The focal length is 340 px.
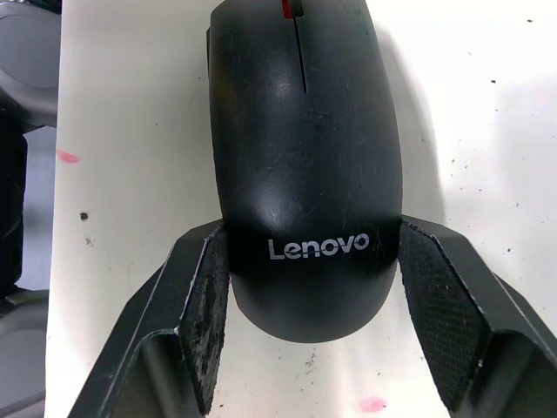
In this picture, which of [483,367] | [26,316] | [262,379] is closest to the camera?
[483,367]

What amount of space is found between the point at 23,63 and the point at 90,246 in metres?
0.217

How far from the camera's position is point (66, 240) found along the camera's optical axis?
127 mm

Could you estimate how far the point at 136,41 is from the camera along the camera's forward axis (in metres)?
0.132

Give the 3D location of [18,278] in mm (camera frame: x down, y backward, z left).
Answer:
(62, -281, 217)

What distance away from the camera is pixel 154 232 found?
12.5 centimetres

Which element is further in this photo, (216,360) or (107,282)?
(107,282)

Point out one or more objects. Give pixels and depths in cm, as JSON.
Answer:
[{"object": "mouse cover", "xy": [305, 166], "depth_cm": 8.6}]

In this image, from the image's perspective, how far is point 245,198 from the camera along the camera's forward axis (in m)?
0.088

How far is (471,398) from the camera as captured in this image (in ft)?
0.199

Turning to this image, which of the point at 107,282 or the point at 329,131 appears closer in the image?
the point at 329,131

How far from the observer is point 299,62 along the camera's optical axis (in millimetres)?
92

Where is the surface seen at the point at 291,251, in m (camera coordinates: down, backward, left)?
(0.012, -0.084, -0.004)

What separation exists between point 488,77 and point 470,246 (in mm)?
90

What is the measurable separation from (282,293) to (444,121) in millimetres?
91

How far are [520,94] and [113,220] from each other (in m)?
0.161

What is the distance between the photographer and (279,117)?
89mm

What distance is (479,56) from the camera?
127 mm
